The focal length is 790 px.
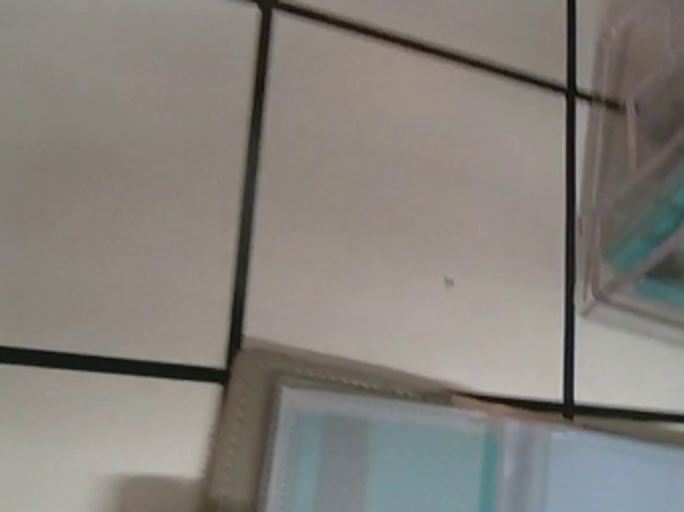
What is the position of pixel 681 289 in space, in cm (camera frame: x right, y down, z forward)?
(9.9, 1.0, 22.3)

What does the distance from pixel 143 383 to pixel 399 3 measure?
0.423 feet

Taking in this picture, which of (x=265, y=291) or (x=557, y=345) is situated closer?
(x=265, y=291)

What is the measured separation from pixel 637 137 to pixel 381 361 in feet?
0.343

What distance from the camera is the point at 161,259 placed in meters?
0.191

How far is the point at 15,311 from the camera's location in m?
0.177

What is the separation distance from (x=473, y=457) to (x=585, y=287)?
2.68 inches

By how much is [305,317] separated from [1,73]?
0.089 metres

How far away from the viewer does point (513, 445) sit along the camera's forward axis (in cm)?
20.6

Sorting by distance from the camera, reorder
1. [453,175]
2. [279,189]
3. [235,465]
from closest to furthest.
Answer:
[235,465]
[279,189]
[453,175]

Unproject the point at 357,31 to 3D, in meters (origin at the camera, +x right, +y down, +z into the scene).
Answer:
(0.005, -0.062, 0.225)

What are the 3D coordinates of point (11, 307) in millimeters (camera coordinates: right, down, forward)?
(-71, 11, 177)

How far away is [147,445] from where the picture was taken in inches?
7.10

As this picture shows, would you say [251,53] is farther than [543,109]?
No

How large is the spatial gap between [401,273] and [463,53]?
0.072 metres

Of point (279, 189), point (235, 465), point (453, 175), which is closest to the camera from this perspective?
point (235, 465)

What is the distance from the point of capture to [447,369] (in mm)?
213

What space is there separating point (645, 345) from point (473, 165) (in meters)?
0.079

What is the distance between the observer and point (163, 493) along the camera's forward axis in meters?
0.179

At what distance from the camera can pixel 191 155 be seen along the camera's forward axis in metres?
0.199

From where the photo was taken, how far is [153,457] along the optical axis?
180mm

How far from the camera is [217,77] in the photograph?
0.206m
